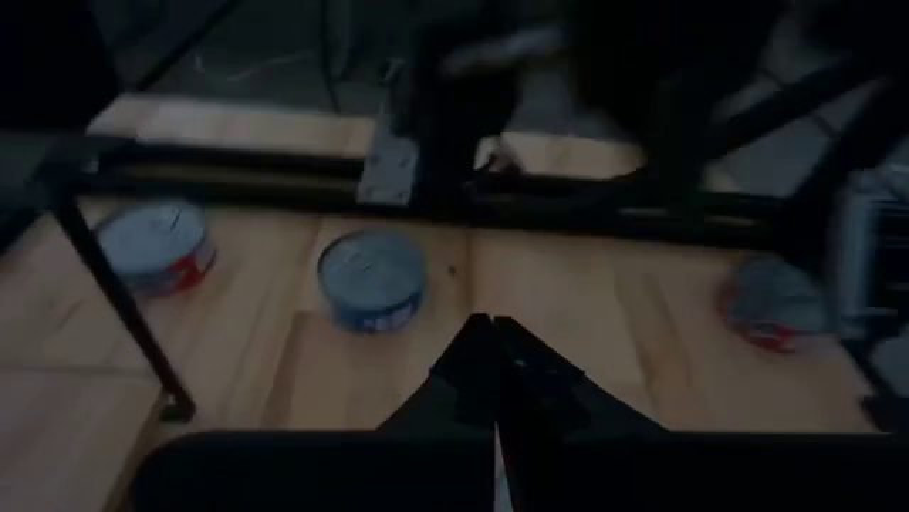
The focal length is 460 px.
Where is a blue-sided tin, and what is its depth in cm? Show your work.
Location: (371, 268)
Opposite edges: (320, 281), (425, 281)
Span in the image = 425 - 320 = 105 px
Real span ≈ 8.1 cm
Depth = focal length · real span / span in the image = 460 · 8.1 / 105 = 35.5 cm
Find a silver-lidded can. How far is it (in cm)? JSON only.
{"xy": [152, 235], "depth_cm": 36.5}
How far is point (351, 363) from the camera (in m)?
0.342
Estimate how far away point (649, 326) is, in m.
0.394
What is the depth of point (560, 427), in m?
0.060
